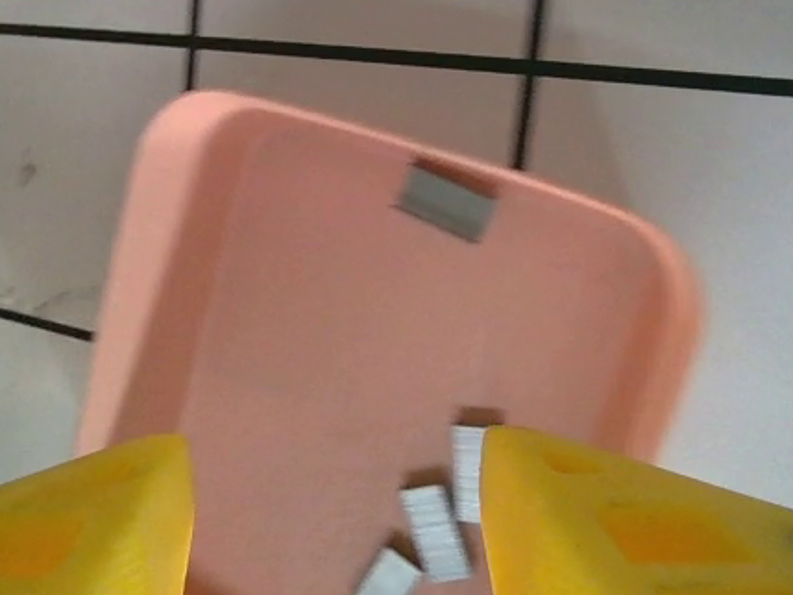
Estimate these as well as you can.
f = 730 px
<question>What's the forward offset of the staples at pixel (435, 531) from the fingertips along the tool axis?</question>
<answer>Around 7 centimetres</answer>
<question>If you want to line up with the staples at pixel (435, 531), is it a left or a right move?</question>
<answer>Right</answer>
